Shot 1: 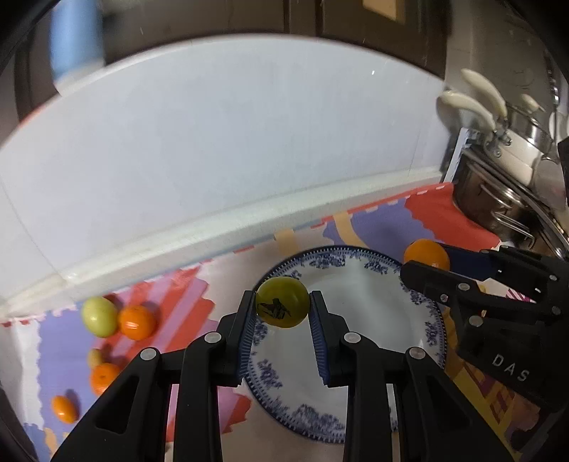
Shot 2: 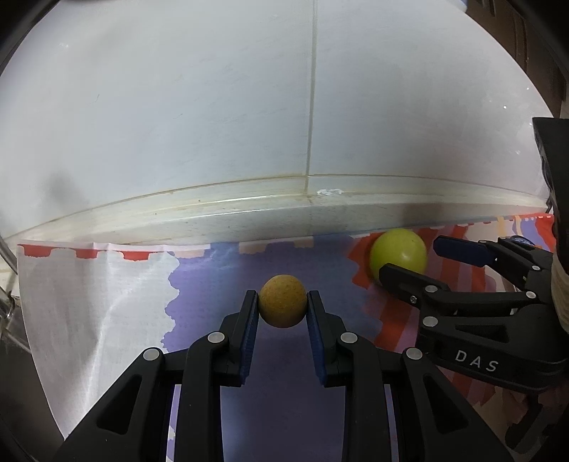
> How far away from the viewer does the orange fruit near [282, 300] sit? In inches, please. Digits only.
4.1
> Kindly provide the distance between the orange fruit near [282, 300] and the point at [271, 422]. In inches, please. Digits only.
3.1
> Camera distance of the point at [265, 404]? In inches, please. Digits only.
4.1
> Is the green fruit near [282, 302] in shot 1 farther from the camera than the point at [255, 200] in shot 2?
no
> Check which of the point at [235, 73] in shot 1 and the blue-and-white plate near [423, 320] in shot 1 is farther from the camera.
blue-and-white plate near [423, 320] in shot 1
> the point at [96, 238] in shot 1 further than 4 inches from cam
yes
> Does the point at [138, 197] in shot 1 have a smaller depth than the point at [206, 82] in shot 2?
no
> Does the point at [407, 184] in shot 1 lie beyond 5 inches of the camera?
yes
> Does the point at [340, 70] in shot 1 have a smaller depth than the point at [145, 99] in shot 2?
no
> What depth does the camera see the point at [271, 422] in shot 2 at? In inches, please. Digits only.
3.8
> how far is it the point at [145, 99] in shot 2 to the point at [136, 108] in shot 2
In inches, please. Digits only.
0.4
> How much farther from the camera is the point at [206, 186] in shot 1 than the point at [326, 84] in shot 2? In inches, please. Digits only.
4.0
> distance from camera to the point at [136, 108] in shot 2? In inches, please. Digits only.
4.0
